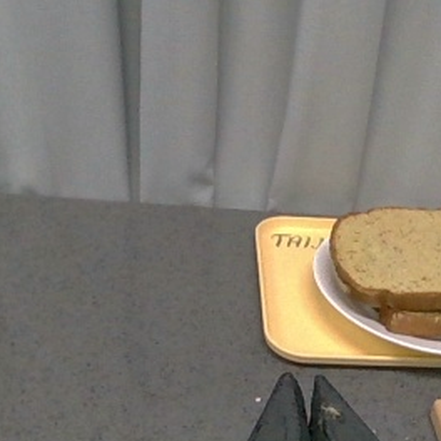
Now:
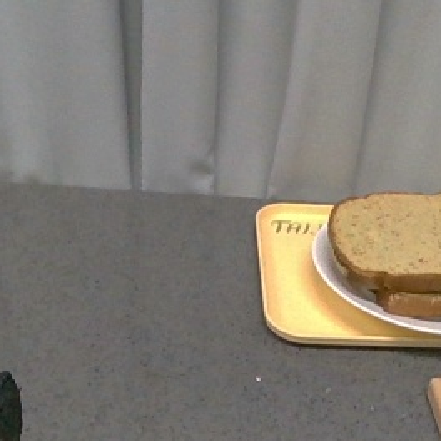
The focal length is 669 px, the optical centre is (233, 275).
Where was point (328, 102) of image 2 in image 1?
[329, 114]
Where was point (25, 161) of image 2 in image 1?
[22, 171]
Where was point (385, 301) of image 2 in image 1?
[387, 320]
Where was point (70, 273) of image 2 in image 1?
[67, 287]
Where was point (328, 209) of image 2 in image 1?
[329, 223]
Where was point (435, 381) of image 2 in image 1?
[438, 403]
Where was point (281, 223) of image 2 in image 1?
[281, 236]
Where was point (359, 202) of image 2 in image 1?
[362, 218]
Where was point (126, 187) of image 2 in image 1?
[124, 199]
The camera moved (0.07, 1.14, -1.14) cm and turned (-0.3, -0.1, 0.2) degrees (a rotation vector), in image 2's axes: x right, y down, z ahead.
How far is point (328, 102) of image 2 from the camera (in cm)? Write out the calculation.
Same point in image 1: (329, 114)
Lens distortion: small
With the camera's turn undone = (329, 114) rotated by (0.3, 0.1, -0.2) degrees = (330, 110)
Shift in y = 110 − 102 = 8 px, too small to triangulate
Depth by eye ≈ 68.3 cm
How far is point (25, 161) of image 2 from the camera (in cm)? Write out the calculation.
Same point in image 1: (22, 171)
Lens distortion: small
With the camera's turn undone = (22, 171) rotated by (0.3, 0.1, -0.2) degrees = (23, 168)
Shift in y = 168 − 161 = 7 px, too small to triangulate
Depth by eye ≈ 74.9 cm
